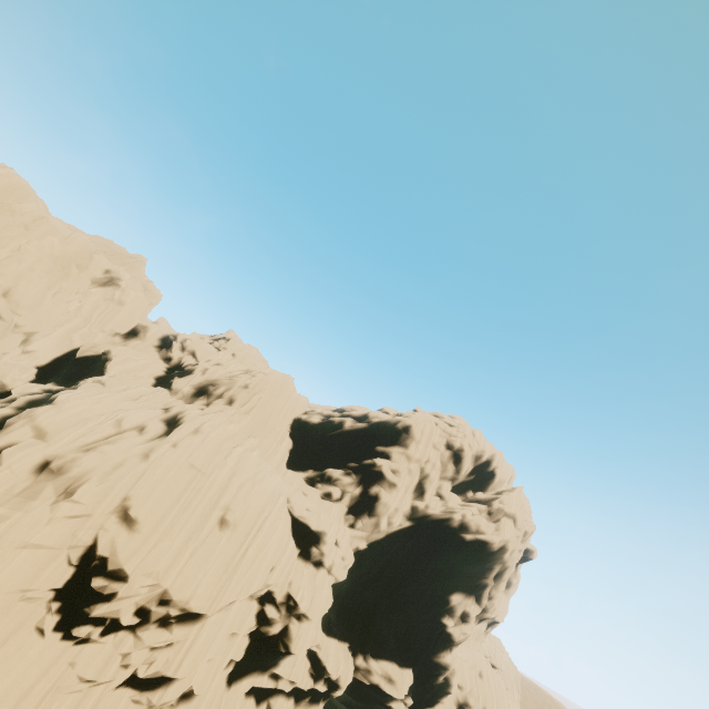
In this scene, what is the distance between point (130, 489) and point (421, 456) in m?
28.6

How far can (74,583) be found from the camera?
1972 centimetres

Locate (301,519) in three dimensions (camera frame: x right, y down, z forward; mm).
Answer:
(-4560, 14255, 30719)

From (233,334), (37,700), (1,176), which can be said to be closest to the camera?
(37,700)

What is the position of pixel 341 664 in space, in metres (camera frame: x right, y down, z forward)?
(-1.30, 31.53, 36.09)

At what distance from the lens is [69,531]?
19.9 m

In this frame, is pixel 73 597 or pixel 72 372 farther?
pixel 72 372

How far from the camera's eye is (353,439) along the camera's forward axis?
134ft

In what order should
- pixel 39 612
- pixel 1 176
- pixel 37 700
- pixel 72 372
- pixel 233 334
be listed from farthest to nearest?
pixel 233 334, pixel 72 372, pixel 1 176, pixel 39 612, pixel 37 700

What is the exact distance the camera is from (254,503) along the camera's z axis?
26.4 m

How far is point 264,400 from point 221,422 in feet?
26.2

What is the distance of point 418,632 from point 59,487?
4157 cm

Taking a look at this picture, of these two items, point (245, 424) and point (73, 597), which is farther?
point (245, 424)

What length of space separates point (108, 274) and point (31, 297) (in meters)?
8.20

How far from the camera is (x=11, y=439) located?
76.6ft

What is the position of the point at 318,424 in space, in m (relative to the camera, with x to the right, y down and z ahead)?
(-4.51, 8.81, 44.38)

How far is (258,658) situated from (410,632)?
20.9 meters

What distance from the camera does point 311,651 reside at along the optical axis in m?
35.0

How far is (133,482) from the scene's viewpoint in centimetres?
2219

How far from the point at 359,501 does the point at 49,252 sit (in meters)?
37.3

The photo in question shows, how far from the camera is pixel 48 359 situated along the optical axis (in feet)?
132

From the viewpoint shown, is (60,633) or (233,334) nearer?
(60,633)

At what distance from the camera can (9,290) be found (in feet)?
99.6
